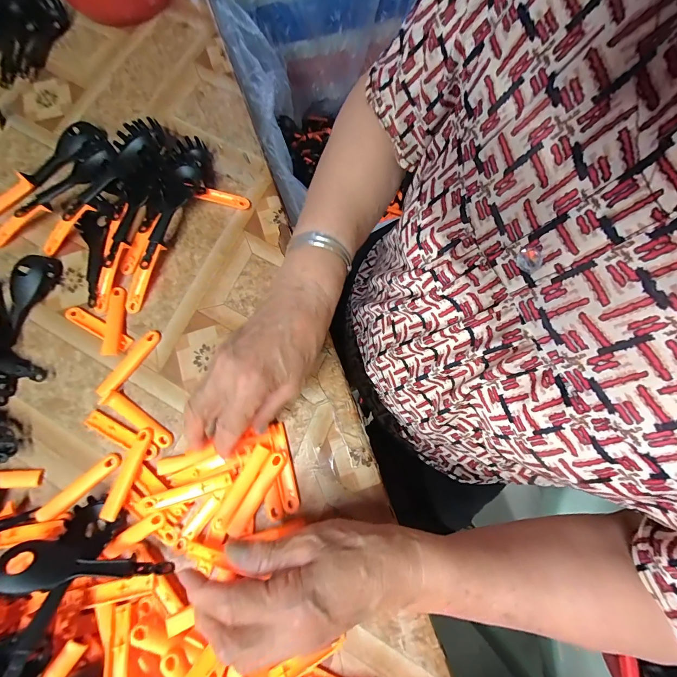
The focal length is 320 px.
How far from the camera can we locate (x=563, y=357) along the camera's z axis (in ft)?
0.580

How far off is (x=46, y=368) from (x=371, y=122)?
0.393 meters

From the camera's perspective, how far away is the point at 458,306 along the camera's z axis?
230 millimetres

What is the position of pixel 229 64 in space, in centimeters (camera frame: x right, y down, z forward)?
(-14.6, -36.7, 43.4)

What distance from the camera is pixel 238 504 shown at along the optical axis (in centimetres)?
27.9

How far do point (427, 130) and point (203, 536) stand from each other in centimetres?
39.1

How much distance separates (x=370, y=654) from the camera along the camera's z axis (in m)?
0.260

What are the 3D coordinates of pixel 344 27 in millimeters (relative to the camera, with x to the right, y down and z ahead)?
(17, -944, 982)

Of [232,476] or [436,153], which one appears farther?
[232,476]

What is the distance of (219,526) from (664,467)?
11.82 inches

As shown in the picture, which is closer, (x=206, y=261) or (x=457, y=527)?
(x=206, y=261)

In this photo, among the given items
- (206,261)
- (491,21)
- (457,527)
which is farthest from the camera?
(457,527)

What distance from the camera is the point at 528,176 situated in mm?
171

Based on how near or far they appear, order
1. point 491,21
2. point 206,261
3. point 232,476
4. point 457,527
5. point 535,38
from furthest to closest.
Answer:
point 457,527
point 206,261
point 232,476
point 491,21
point 535,38

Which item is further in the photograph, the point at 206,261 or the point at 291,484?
the point at 206,261

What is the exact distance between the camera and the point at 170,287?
34.4 centimetres

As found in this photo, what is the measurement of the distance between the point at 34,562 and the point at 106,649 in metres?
0.084

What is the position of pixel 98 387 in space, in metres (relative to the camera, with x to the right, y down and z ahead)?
(-0.232, 0.047, 0.312)

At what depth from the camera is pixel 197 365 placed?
0.322m

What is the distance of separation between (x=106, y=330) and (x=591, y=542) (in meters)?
0.464

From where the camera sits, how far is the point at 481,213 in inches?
7.70

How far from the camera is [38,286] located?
1.089 feet

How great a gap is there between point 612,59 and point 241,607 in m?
0.338
